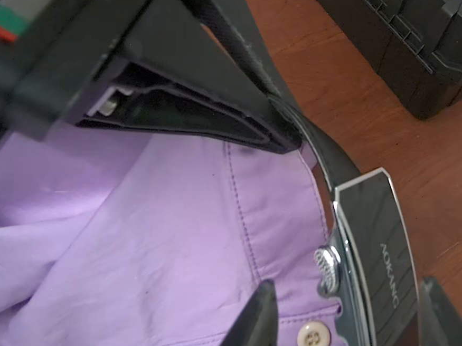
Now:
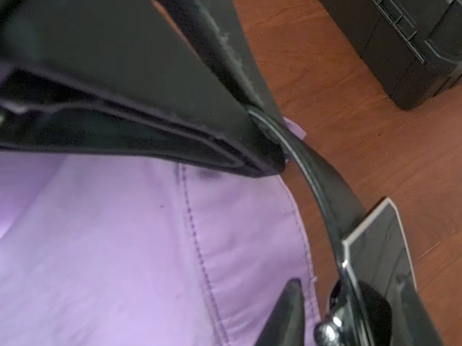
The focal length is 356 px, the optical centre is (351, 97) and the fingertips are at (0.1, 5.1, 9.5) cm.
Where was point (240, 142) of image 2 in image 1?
[263, 119]
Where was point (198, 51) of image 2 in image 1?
[232, 56]
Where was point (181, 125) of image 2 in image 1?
[222, 104]
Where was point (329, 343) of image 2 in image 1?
[326, 263]
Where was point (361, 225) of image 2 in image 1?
[353, 180]
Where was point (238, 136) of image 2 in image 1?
[261, 114]
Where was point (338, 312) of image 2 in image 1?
[332, 240]
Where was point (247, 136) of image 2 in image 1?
[268, 116]
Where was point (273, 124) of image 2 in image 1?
[288, 108]
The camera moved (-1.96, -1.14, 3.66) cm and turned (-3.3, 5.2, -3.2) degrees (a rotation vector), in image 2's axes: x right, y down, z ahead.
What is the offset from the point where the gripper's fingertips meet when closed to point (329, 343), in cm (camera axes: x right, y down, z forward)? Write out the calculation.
Match in image 1: (326, 263)
Lens distortion: small
With the camera's turn undone = (326, 263) rotated by (3.3, -5.2, 3.2) degrees = (286, 238)
Disparity in y = 238 - 343 = -105 px
Pixels from centre = 238 - 97 = 141 px
Depth = (focal length * move down - pixels from centre * move ahead) / disparity = (356 * (-1.14) - 141 * 3.66) / (-105) = (-405.84 - 516.06) / (-105) = -921.9 / (-105) = 8.8 cm
Right of the camera ≈ -0.5 cm
Down from the camera ≈ 5.7 cm
Offset = (right, down, depth) - fingertips = (-0.5, 5.7, 8.8) - (0.1, 5.1, 9.5) = (-0.6, 0.6, -0.7) cm
Is that point where the fingertips would close? yes
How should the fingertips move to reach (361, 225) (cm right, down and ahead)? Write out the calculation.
Match in image 1: (353, 180)
Lens distortion: small
With the camera's turn undone = (353, 180) rotated by (3.3, -5.2, 3.2) degrees = (317, 158)
Disparity in y = 158 - 225 = -67 px
Pixels from centre = 158 - 97 = 61 px
Depth = (focal length * move down - pixels from centre * move ahead) / disparity = (356 * (-1.14) - 61 * 3.66) / (-67) = (-405.84 - 223.26) / (-67) = -629.1 / (-67) = 9.4 cm
Right of the camera ≈ 0.3 cm
Down from the camera ≈ 3.2 cm
Offset = (right, down, depth) - fingertips = (0.3, 3.2, 9.4) - (0.1, 5.1, 9.5) = (0.2, -1.9, -0.1) cm
Is that point where the fingertips would close? maybe
